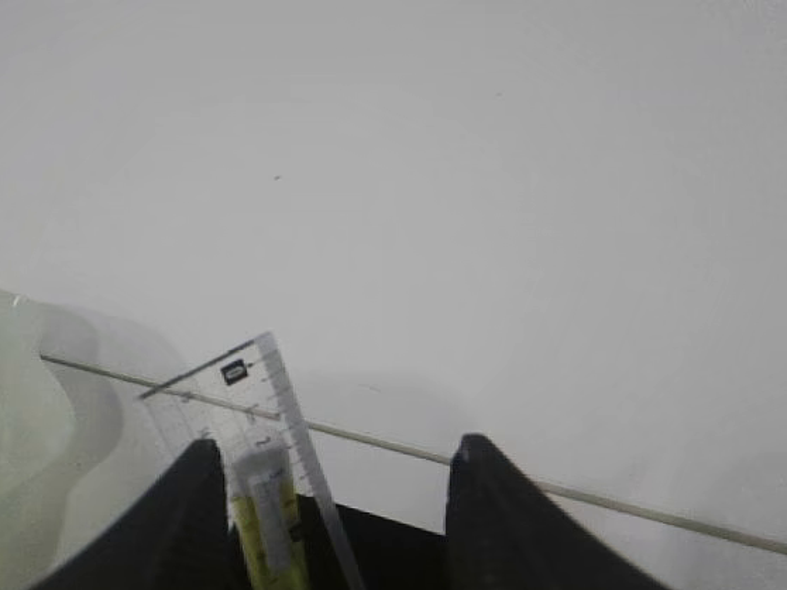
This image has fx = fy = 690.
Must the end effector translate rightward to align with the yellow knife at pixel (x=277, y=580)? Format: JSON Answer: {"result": false}
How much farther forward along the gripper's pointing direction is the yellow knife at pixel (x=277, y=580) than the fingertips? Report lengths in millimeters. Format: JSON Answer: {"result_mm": 31}
